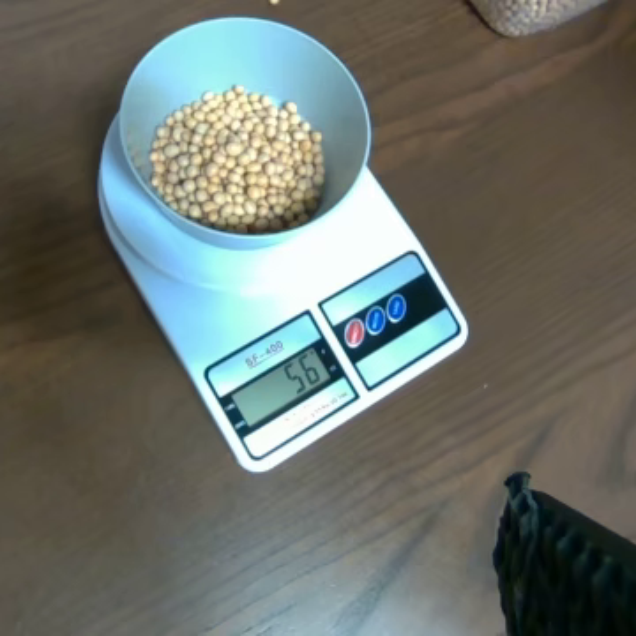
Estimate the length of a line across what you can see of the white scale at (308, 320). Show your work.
Physical size ~ 14.9 cm
Edges: (156, 316), (378, 184)
Apparent size = sqrt((378 - 156)**2 + (316 - 184)**2) = 258 px
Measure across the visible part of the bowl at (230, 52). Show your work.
Physical size ~ 11.8 cm
Edges: (138, 182), (352, 76)
Apparent size = sqrt((352 - 138)**2 + (182 - 76)**2) = 239 px
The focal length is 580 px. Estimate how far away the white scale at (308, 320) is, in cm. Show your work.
Distance = focal length * physical size / apparent size = 580 * 14.9 / 258 = 33.5 cm
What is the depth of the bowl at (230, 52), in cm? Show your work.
Distance = focal length * physical size / apparent size = 580 * 11.8 / 239 = 28.6 cm
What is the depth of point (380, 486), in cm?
31.3
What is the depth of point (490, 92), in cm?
39.0
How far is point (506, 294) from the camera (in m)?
0.35
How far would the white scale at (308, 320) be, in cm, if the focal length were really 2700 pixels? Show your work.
Distance = focal length * physical size / apparent size = 2700 * 14.9 / 258 = 155.9 cm
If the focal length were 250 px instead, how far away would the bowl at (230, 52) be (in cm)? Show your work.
Distance = focal length * physical size / apparent size = 250 * 11.8 / 239 = 12.3 cm
